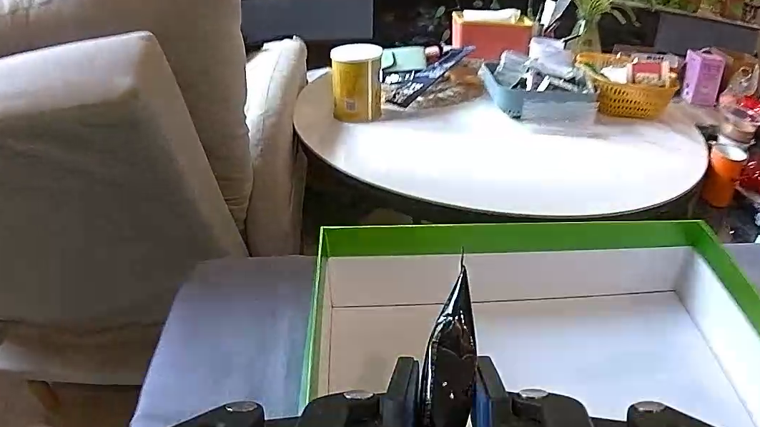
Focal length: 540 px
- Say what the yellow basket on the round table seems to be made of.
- It seems to be made of woven plastic or wicker.
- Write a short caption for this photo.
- Gripper with a packet over an open box
- How wide is the yellow can at (357, 82), for grasping purposes?
- 8.3 cm
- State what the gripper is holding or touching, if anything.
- The gripper is holding a shiny, dark packet.
